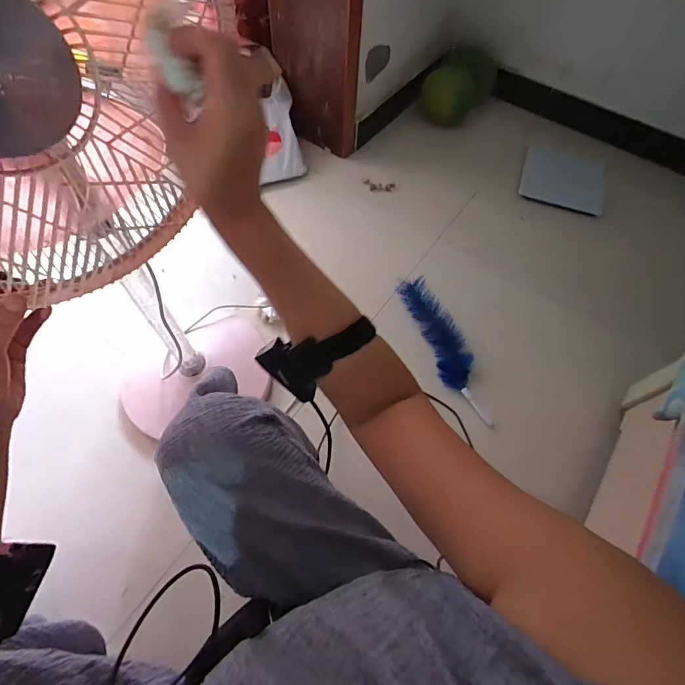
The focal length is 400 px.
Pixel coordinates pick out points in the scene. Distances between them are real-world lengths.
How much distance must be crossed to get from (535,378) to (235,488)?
1.280 meters

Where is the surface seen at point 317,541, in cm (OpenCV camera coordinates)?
(-2.5, 20.5, 40.9)

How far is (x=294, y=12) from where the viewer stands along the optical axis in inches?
44.28

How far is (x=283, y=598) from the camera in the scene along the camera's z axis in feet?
1.331

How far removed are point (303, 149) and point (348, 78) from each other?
10.65 inches

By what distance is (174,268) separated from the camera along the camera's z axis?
45.47 inches

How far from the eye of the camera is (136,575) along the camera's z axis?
802 mm

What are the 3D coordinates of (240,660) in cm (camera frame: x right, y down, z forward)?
(-7.1, 22.0, 27.5)

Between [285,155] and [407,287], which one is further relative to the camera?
[285,155]

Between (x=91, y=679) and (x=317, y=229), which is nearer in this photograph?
(x=91, y=679)

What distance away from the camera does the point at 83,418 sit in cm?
92.8

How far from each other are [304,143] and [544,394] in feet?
3.819

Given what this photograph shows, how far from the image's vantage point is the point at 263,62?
125.1 centimetres

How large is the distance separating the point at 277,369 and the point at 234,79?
9.72 inches

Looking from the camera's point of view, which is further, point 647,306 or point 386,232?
point 386,232

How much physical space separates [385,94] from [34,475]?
152.9 cm

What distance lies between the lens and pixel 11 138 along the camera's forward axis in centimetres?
26.8

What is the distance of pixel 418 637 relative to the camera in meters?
0.225

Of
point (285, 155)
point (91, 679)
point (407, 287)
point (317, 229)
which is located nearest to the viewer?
point (91, 679)

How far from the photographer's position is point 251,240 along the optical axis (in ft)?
1.088

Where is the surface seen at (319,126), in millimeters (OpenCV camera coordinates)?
(-78, -745, 1375)

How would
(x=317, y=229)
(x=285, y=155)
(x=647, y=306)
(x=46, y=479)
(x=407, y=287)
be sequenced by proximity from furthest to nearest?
(x=317, y=229)
(x=285, y=155)
(x=407, y=287)
(x=46, y=479)
(x=647, y=306)

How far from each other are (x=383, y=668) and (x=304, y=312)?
0.831 ft
